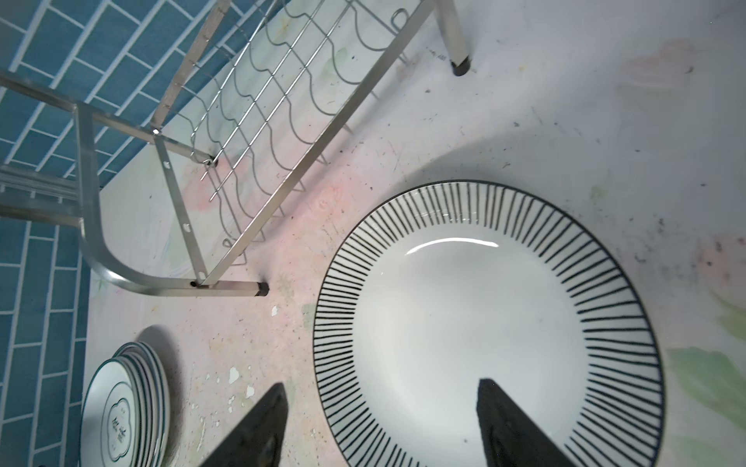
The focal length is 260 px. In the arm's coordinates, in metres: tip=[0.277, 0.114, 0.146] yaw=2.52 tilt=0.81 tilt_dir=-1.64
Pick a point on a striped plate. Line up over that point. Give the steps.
Striped plate: pixel (484, 323)
Going straight down, the gripper lands at: (453, 344)
Gap right in the picture: about 0.023 m
Gap up in the picture: about 0.015 m
Picture right, in the arm's axes = (cos(yaw), sin(yaw)) = (cos(2.52), sin(2.52)) = (-0.813, 0.582)
Picture up, in the arm's axes = (-sin(yaw), cos(yaw)) = (-0.582, -0.813)
Move = gap right * picture right + gap up * picture up = 0.023 * (-0.813, 0.582) + 0.015 * (-0.582, -0.813) = (-0.027, 0.001) m
New position = tip + move = (0.277, 0.114) + (-0.027, 0.001) = (0.250, 0.115) m
Distance to move = sqrt((-0.027)^2 + 0.001^2) = 0.027 m
Lined up before the move (within 0.02 m)? 0.027 >= 0.02, so no
